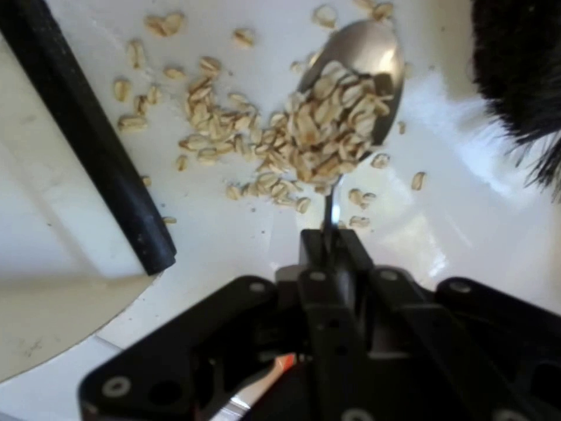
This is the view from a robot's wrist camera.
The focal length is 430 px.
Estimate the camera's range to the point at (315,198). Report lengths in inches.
~8.3 in.
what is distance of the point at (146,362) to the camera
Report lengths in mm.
~88 mm.
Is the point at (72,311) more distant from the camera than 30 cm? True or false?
False.
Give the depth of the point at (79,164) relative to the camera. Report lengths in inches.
~6.9 in.
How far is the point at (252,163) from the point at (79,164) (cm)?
~7.4 cm.
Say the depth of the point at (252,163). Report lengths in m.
~0.194 m.
